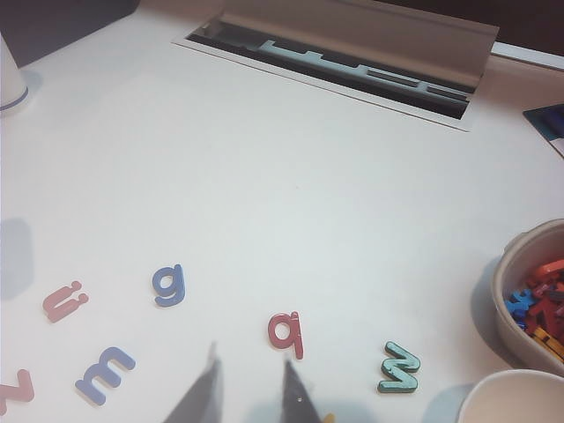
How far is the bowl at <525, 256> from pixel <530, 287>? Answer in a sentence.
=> The straight-line distance between the bowl at <525, 256> and pixel <530, 287> is 2.9cm.
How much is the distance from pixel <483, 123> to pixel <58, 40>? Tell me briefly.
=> Taking depth into account, pixel <483, 123> and pixel <58, 40> are 54.3cm apart.
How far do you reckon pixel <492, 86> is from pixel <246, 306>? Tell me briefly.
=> The distance from pixel <492, 86> to pixel <246, 306> is 37.2cm.
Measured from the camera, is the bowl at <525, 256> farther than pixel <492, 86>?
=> no
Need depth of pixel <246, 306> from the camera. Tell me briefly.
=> The image puts pixel <246, 306> at a depth of 29.7cm.
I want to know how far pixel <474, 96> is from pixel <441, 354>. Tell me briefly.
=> Between pixel <474, 96> and pixel <441, 354>, the distance is 30.1cm.
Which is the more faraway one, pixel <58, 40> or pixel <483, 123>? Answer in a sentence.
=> Of pixel <58, 40> and pixel <483, 123>, the camera is farther from pixel <58, 40>.
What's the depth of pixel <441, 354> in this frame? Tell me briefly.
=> By my estimate, pixel <441, 354> is 27.0cm from the camera.
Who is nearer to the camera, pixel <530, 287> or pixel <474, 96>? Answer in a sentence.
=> Between pixel <530, 287> and pixel <474, 96>, the one that comes first in depth is pixel <530, 287>.
